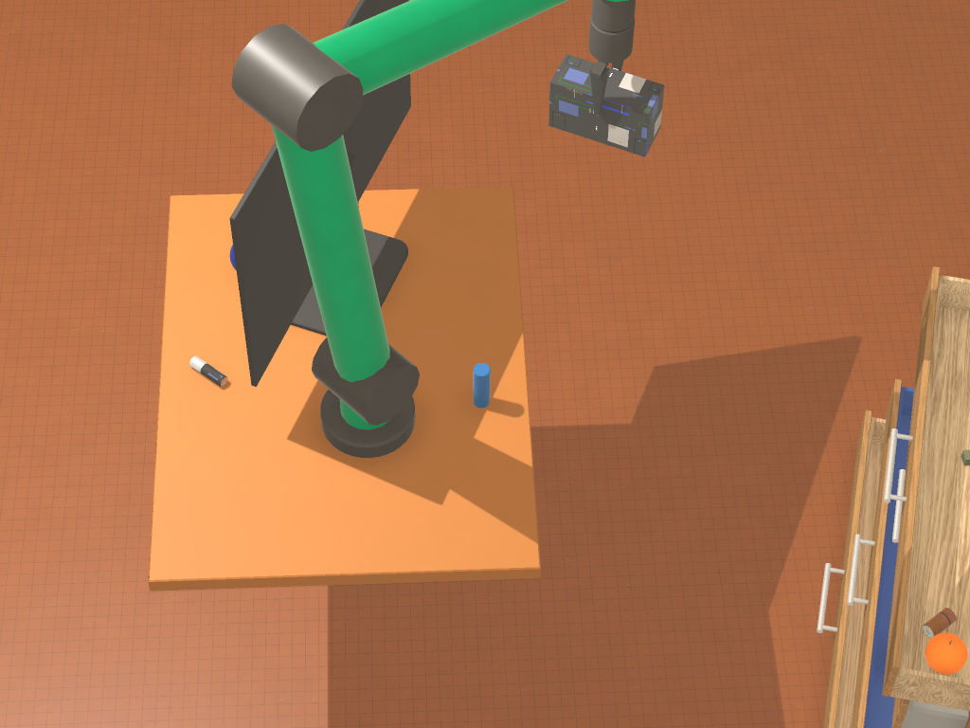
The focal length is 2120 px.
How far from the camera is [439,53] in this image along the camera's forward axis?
2694mm

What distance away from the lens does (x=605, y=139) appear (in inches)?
126.32

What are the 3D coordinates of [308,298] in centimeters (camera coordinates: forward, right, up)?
(337.5, -28.1, 10.5)

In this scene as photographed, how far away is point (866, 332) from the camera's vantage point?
4.285 metres

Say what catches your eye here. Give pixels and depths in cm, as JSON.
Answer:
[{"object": "box", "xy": [619, 108], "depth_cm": 314.0}]

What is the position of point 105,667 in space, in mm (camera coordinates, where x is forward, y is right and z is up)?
(3809, -680, -544)

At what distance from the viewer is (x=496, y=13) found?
8.996 feet

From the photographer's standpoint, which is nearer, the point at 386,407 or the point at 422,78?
the point at 386,407

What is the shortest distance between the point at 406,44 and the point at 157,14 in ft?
7.524

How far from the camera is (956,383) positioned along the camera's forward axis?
364.3cm

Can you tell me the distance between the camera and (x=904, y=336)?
168.46 inches

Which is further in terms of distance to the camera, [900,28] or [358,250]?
[900,28]

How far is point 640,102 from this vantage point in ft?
10.289

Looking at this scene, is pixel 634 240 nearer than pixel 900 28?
Yes

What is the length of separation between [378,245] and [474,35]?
768 millimetres

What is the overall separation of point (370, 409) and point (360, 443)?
0.099 metres

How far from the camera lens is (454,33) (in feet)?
8.845

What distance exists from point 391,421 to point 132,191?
58.80 inches
